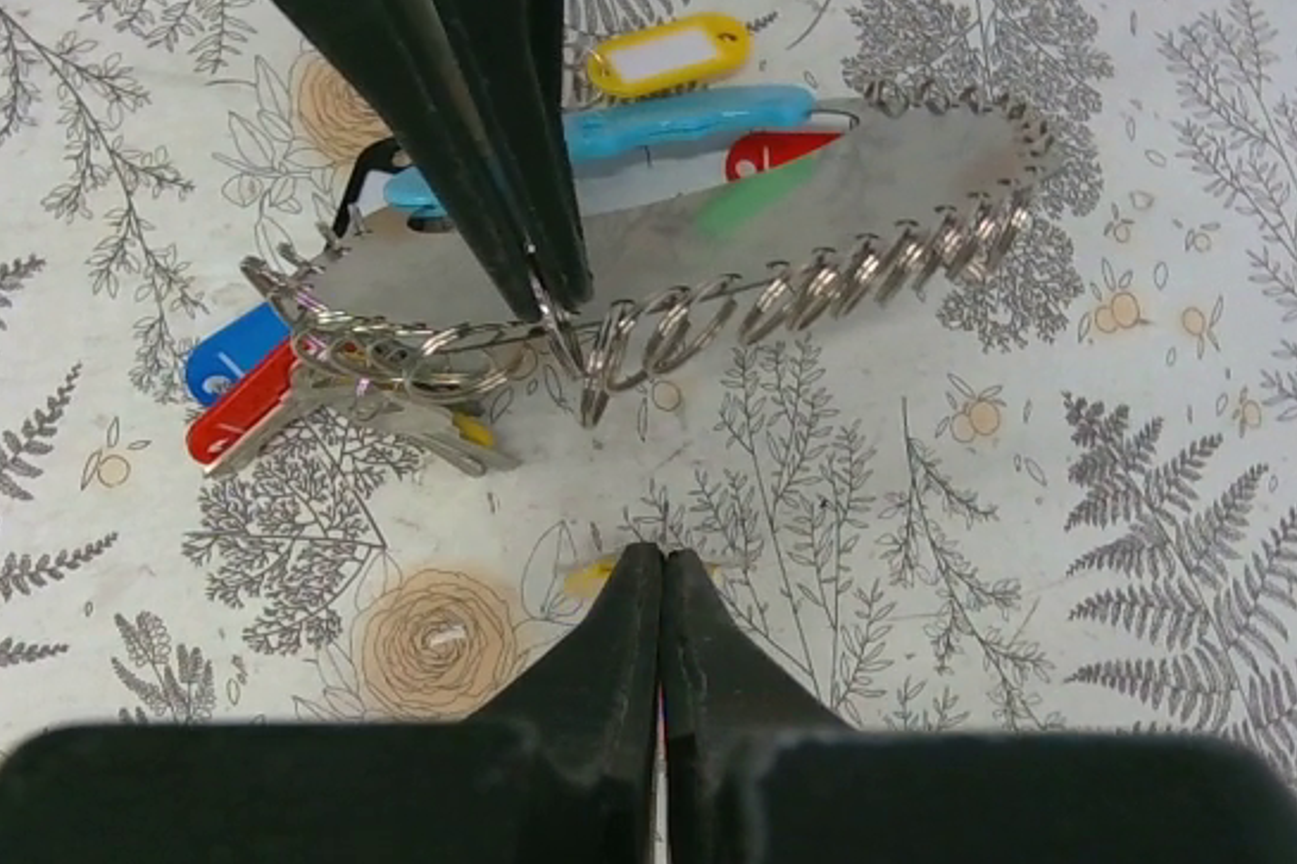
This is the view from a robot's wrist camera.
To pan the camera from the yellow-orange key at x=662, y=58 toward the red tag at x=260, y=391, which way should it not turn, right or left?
right

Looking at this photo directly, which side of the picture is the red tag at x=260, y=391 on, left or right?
left

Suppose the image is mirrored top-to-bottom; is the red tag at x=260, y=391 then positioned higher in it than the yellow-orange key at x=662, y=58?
yes

